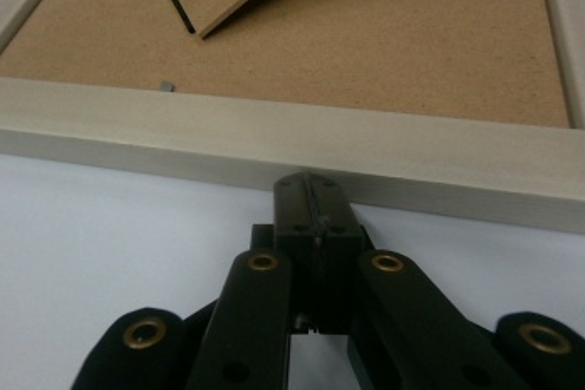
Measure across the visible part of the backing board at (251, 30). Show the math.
Real span ≈ 27.2 cm
Endpoints: (36, 11), (555, 58)
Apparent span = √((555 - 36)² + (58 - 11)²) = 521 px
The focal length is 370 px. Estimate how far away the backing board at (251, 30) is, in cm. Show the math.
Distance from the camera = focal length × real span / apparent span = 370 × 27.2 / 521 = 19.3 cm
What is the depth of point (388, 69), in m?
0.169
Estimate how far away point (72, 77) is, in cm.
18.6
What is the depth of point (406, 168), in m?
0.109
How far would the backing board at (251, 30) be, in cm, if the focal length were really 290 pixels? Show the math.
Distance from the camera = focal length × real span / apparent span = 290 × 27.2 / 521 = 15.1 cm
